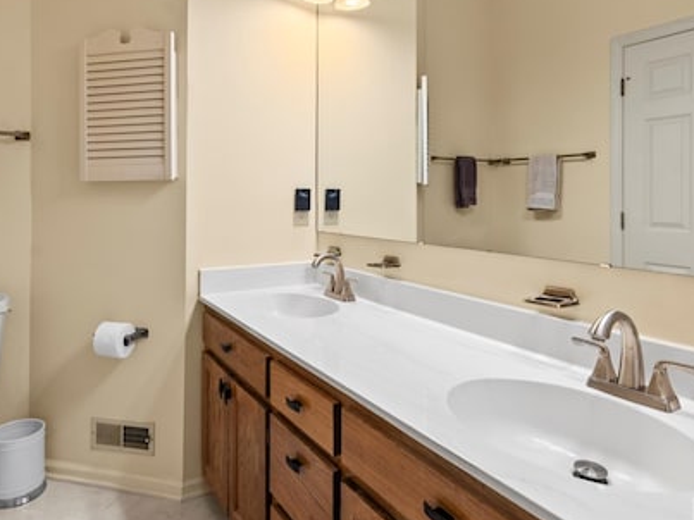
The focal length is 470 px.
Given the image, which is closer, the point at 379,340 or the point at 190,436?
the point at 379,340

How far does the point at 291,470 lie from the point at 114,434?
1.08 metres

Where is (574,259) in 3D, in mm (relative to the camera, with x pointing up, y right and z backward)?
(6, 548, -1184)

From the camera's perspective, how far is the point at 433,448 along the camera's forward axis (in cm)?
77

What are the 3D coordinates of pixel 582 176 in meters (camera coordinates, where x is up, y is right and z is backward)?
(0.20, 0.56, -1.15)

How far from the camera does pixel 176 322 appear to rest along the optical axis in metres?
1.80

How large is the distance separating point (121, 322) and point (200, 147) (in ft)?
2.49

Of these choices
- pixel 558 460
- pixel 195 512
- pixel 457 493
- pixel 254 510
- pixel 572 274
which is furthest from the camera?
pixel 195 512

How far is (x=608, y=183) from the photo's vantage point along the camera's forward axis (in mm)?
1104

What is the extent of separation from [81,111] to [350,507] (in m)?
1.69

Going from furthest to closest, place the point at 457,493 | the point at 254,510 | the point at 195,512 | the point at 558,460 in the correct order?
1. the point at 195,512
2. the point at 254,510
3. the point at 558,460
4. the point at 457,493

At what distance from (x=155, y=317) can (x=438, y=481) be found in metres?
1.37

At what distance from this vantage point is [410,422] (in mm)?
819

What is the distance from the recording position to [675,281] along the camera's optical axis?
1.01 metres

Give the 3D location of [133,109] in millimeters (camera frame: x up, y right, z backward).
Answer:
(578, -819, -1715)

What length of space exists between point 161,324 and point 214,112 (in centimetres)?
85

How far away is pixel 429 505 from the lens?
2.61 feet

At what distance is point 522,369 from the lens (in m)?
1.11

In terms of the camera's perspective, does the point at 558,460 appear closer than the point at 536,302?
Yes

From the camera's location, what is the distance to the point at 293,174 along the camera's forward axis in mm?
2016

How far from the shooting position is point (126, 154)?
1722mm

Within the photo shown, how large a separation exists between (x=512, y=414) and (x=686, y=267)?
1.50 feet

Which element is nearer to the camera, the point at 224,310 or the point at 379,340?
the point at 379,340
